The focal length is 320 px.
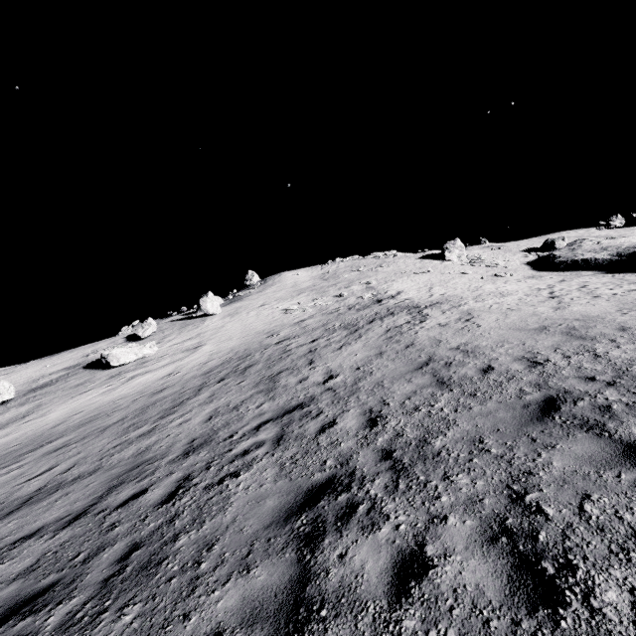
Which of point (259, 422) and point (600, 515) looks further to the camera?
point (259, 422)

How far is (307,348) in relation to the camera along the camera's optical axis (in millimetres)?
15523

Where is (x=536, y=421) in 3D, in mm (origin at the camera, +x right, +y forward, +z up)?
(3414, 4977, -1625)

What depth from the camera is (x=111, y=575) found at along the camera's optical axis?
167 inches

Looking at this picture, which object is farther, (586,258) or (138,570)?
(586,258)

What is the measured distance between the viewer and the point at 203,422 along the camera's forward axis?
992 centimetres

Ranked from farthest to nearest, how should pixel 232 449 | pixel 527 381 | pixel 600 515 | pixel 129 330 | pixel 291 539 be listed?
pixel 129 330
pixel 232 449
pixel 527 381
pixel 291 539
pixel 600 515

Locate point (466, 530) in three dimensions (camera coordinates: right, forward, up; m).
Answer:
(1.54, 3.30, -2.20)

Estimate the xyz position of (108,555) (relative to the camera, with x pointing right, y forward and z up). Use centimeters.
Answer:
(-313, 476, -355)

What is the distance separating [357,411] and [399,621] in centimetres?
483

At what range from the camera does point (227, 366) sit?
1655 centimetres

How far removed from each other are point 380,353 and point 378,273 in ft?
109

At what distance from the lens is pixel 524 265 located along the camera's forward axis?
38.7 metres

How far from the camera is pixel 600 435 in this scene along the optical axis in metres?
4.20

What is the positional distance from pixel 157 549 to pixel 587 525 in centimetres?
523

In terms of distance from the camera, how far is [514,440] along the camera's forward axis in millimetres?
4641

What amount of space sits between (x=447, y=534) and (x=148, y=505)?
5339mm

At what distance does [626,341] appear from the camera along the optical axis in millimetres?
7469

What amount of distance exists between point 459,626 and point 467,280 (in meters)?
33.9

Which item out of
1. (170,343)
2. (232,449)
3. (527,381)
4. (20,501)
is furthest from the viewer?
(170,343)

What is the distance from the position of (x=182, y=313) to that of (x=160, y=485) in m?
55.3

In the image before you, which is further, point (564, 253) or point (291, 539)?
point (564, 253)

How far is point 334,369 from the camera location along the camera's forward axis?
37.4 feet
